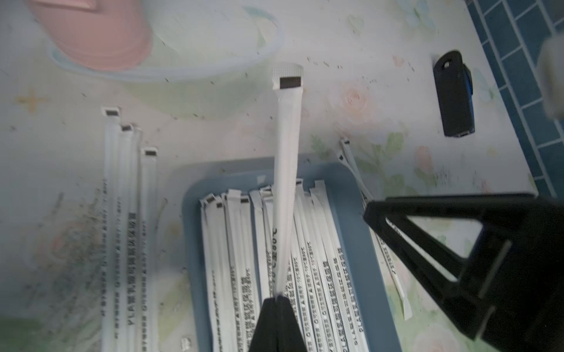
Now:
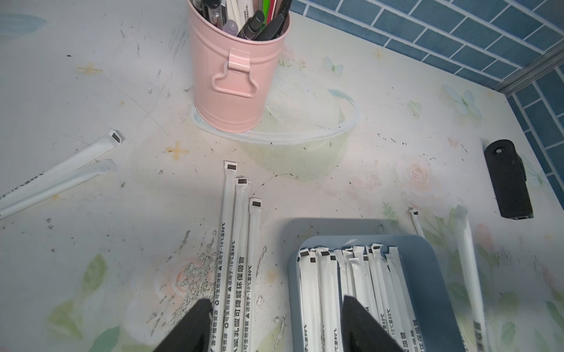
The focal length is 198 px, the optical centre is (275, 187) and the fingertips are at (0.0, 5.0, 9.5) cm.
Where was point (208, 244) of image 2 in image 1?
[90, 205]
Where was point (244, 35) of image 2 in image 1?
out of view
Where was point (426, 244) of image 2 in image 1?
[348, 171]
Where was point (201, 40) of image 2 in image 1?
out of view
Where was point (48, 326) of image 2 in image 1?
out of view
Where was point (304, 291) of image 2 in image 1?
[210, 238]
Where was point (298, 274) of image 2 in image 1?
[204, 221]
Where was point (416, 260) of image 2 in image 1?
[342, 189]
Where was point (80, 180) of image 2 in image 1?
out of view
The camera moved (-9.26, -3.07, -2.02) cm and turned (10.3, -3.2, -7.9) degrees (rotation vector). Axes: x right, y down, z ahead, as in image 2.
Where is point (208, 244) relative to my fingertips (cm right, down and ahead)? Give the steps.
Match in image 1: (90, 205)
Lens distortion: small
With the camera's turn undone = (90, 205) rotated by (-10.3, 3.2, 7.9) degrees = (103, 215)
Parallax in x = 103 - 208 = -105 px
Pixels from centre = 103 - 275 = -172 px
Depth = (focal length * move right - pixels from centre * move ahead) / parallax = (198 * (-9.26) - (-172) * (-2.02)) / (-105) = (-1833.48 - 347.44) / (-105) = -2180.92 / (-105) = 20.8 cm
Right of the camera ~ -7.0 cm
Down from the camera ~ 5.6 cm
Offset = (right, down, depth) - fingertips = (-7.0, 5.6, 20.8) - (0.0, 5.0, 9.5) = (-7.0, 0.6, 11.3) cm
Would the fingertips close on that exact spot? no
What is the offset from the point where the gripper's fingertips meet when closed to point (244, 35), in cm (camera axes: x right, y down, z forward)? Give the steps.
Match in image 1: out of view, so can't triangulate
Estimated depth ~ 16.5 cm
Right of the camera ~ -2.6 cm
Down from the camera ~ -12.0 cm
Offset = (right, down, depth) - fingertips = (-2.6, -12.0, 16.5) - (0.0, 5.0, 9.5) = (-2.6, -17.0, 7.0) cm
Would the fingertips close on that exact spot? no
